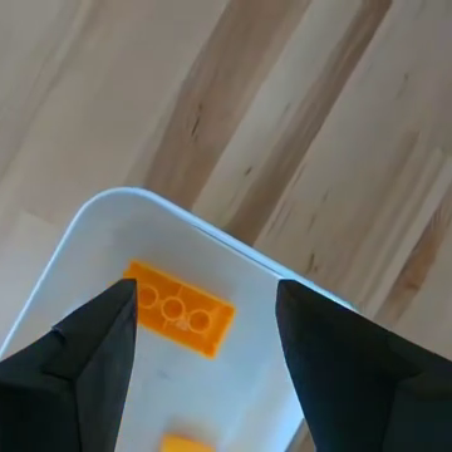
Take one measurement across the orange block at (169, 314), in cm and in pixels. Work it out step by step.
Actual span ≈ 3.2 cm
Edge pixels: (161, 333), (185, 282)
Apparent span = √((185 - 161)² + (333 - 282)²) = 56 px
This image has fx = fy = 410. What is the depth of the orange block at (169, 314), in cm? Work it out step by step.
Distance from the camera = focal length · actual span / apparent span = 410 · 3.2 / 56 = 23.4 cm
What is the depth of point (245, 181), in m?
0.251
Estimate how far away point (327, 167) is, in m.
0.251
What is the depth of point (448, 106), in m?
0.252
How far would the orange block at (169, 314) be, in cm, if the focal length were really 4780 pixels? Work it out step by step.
Distance from the camera = focal length · actual span / apparent span = 4780 · 3.2 / 56 = 273.1 cm
